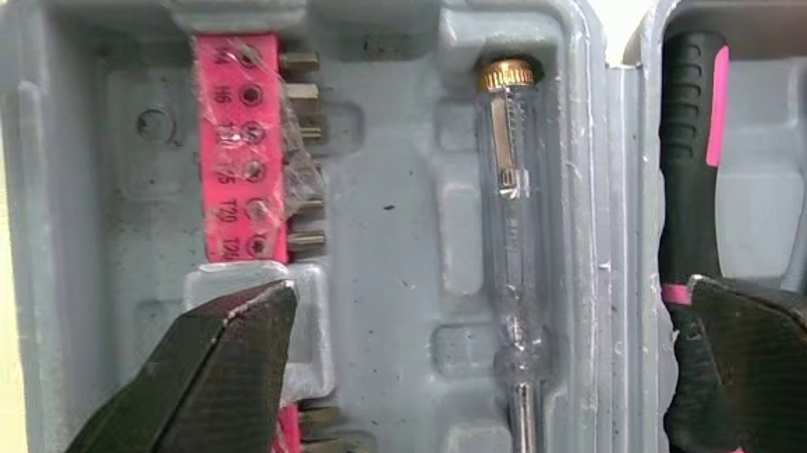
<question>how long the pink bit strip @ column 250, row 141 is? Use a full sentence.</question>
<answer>Based on the photo, the length of the pink bit strip @ column 250, row 141 is estimated at 46 millimeters.</answer>
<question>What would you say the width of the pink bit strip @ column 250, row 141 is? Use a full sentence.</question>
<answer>The estimated width of the pink bit strip @ column 250, row 141 is 17 millimeters.</answer>
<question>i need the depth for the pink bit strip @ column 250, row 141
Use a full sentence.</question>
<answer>The camera is separated from the pink bit strip @ column 250, row 141 by 112 millimeters.</answer>
